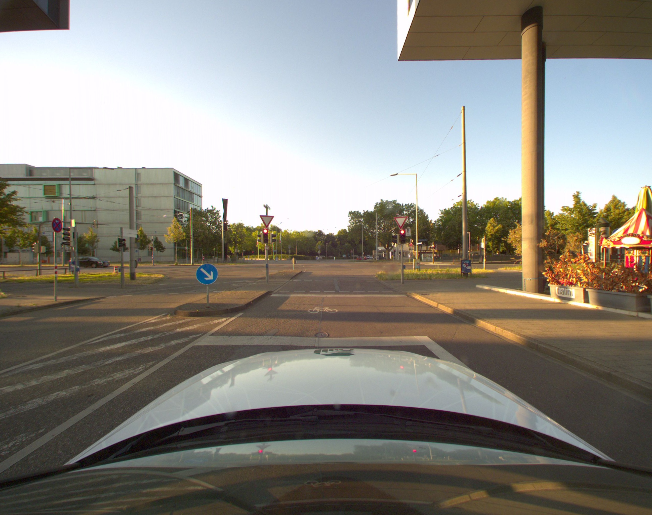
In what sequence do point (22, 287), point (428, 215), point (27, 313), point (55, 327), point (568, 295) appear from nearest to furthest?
point (55, 327) < point (568, 295) < point (27, 313) < point (22, 287) < point (428, 215)

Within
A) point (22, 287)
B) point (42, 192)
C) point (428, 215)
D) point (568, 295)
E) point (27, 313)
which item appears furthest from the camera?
point (42, 192)

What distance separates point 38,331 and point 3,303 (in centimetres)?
643

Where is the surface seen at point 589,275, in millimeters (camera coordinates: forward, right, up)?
(6441, 6850, -506)

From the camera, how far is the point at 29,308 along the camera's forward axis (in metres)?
8.15

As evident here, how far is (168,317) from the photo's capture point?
648cm

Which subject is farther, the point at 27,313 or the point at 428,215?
the point at 428,215

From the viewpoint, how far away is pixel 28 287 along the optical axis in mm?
14035

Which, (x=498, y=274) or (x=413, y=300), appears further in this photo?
(x=498, y=274)

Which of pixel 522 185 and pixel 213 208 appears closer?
pixel 522 185

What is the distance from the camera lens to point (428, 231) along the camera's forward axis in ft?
226

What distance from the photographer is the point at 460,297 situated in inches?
337

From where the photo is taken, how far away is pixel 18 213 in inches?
966

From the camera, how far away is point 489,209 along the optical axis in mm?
65955

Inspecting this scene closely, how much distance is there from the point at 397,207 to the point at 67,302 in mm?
66583

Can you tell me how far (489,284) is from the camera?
12.7 m

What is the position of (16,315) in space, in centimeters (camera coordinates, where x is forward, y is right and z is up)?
(769, -992, -184)

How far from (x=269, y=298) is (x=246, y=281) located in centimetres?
741

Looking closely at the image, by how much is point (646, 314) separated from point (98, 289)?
21.7m

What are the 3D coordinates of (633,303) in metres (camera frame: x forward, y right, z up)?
(5.61, 6.96, -1.07)

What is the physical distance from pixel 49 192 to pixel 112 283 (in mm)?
83977

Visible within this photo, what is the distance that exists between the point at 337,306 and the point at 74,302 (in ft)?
34.5

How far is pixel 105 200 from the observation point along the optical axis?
6866 centimetres
